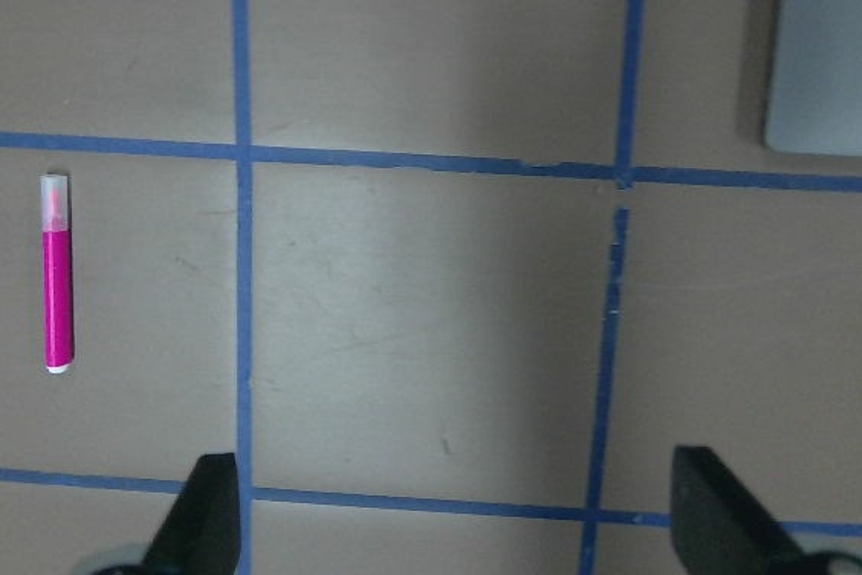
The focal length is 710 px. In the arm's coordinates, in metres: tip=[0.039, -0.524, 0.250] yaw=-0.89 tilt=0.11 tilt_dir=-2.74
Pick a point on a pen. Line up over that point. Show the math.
Pen: pixel (57, 237)
Spot straight below the gripper: (430, 220)
Error right in the picture ≈ -0.216 m
Error up in the picture ≈ -0.009 m
Picture right, in the arm's axes = (cos(yaw), sin(yaw)) = (cos(-0.89), sin(-0.89)) = (0.629, -0.777)
Picture up, in the arm's axes = (-sin(yaw), cos(yaw)) = (0.777, 0.629)
Move = error right × picture right + error up × picture up = -0.216 × (0.629, -0.777) + (-0.009) × (0.777, 0.629) = (-0.143, 0.162) m
Target = tip + move = (0.039, -0.524) + (-0.143, 0.162) = (-0.104, -0.362) m
Distance to move = √((-0.143)² + 0.162²) = 0.216 m
Lined up before the move (within 0.02 m)? 0.216 ≥ 0.02, so no
